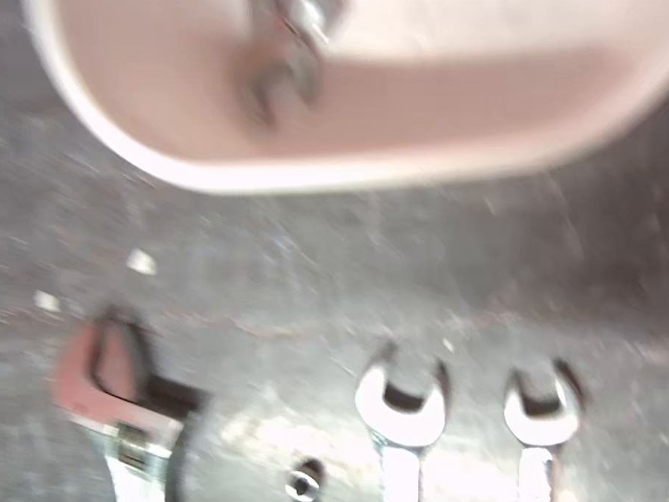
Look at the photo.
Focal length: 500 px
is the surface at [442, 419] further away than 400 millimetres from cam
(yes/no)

No

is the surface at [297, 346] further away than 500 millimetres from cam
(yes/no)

No

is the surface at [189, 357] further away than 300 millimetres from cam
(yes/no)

No

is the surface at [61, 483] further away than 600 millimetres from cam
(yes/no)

No

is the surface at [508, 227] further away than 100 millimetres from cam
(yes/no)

Yes

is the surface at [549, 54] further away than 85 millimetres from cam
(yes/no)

Yes

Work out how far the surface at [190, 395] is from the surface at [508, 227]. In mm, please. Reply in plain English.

In the real scene, the surface at [190, 395] and the surface at [508, 227] are separated by 145 millimetres, point to point.

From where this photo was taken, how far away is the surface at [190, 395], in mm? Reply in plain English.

From where the picture was taken, the surface at [190, 395] is about 219 millimetres away.

